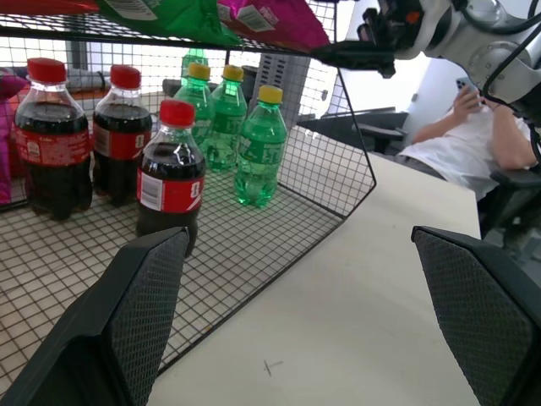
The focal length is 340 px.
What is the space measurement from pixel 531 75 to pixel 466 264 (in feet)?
1.18

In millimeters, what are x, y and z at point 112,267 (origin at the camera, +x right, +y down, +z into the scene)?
(-34, 14, 72)

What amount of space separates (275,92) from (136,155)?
17.8cm

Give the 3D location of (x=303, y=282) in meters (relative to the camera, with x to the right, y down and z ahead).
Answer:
(0.035, 0.081, 0.345)

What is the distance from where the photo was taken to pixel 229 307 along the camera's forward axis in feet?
0.97

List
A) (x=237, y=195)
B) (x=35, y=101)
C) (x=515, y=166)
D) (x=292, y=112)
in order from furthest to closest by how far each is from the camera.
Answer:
(x=515, y=166), (x=292, y=112), (x=237, y=195), (x=35, y=101)

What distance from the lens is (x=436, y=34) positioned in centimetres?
33.0

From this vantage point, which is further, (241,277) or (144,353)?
(241,277)

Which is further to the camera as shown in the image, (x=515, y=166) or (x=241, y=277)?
(x=515, y=166)

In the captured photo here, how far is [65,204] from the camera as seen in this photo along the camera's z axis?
344 mm

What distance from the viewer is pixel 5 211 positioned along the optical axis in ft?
1.12

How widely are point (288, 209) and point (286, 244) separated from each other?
0.283 feet

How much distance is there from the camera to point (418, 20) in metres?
0.31

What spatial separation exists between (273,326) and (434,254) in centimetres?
22.1

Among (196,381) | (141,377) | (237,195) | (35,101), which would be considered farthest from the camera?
(237,195)

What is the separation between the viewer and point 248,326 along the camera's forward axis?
0.927 feet

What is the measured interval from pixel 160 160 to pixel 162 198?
1.38 inches

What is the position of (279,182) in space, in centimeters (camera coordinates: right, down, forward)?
(1.5, -3.6, 53.6)

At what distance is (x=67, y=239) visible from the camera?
0.33m

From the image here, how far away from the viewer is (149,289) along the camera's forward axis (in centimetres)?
7.3

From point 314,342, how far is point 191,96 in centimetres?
33.3

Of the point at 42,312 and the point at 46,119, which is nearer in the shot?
the point at 42,312

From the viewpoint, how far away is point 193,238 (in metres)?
0.34
